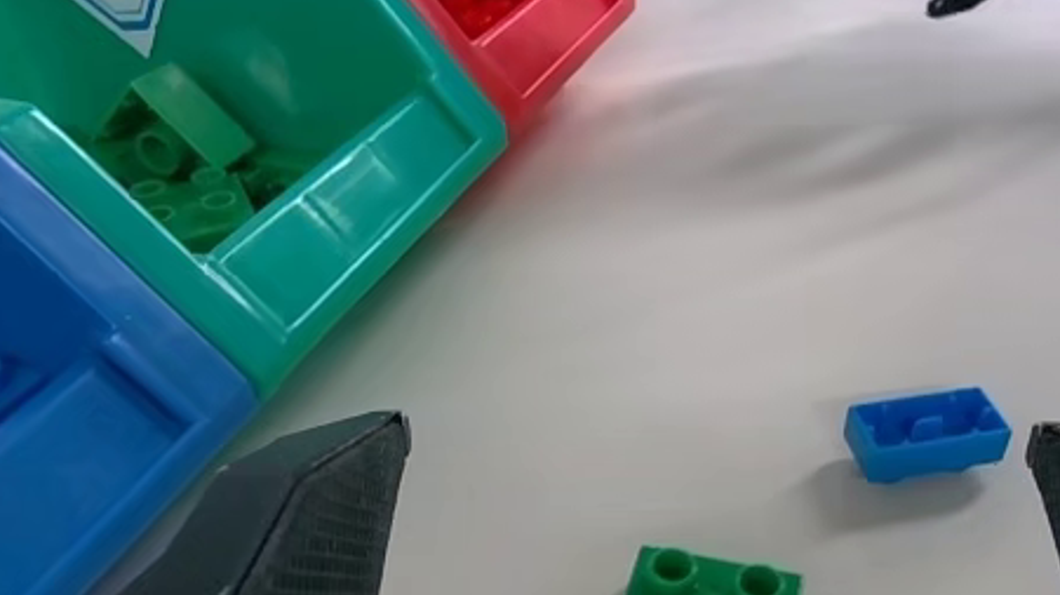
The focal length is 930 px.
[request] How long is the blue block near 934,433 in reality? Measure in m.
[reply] 0.034 m.
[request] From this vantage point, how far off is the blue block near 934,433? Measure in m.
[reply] 0.205 m.
